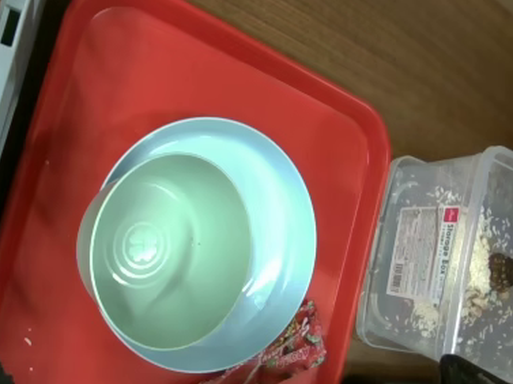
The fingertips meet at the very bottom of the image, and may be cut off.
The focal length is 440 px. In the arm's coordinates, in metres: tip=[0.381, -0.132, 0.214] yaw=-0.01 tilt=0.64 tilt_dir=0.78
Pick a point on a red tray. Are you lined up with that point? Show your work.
Red tray: at (154, 66)
Spot straight below the gripper: (64, 266)
Offset right in the image ≈ 0.060 m
Offset up in the image ≈ 0.142 m
Image right, in the arm's axes = (cos(yaw), sin(yaw)) = (cos(-0.01), sin(-0.01)) = (1.000, -0.010)
Image up, in the arm's axes = (-sin(yaw), cos(yaw)) = (0.010, 1.000)
Move = offset right × image right + offset up × image up = 0.060 × (1.000, -0.010) + 0.142 × (0.010, 1.000) = (0.061, 0.141) m
Target = tip + move = (0.381, -0.132) + (0.061, 0.141) = (0.442, 0.009) m
Length of the move = √(0.061² + 0.141²) = 0.154 m
Lined up (within 0.02 m)? 0.154 ≥ 0.02, so no
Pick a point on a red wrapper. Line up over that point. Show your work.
Red wrapper: at (295, 352)
Spot straight below the gripper: (64, 266)
Offset right in the image ≈ 0.190 m
Offset up in the image ≈ -0.082 m
Image right, in the arm's axes = (cos(yaw), sin(yaw)) = (cos(-0.01), sin(-0.01)) = (1.000, -0.010)
Image up, in the arm's axes = (-sin(yaw), cos(yaw)) = (0.010, 1.000)
Move = offset right × image right + offset up × image up = 0.190 × (1.000, -0.010) + (-0.082) × (0.010, 1.000) = (0.189, -0.084) m
Target = tip + move = (0.381, -0.132) + (0.189, -0.084) = (0.570, -0.216) m
Length of the move = √(0.189² + (-0.084)²) = 0.207 m
Lined up before the move (within 0.02 m)? 0.207 ≥ 0.02, so no
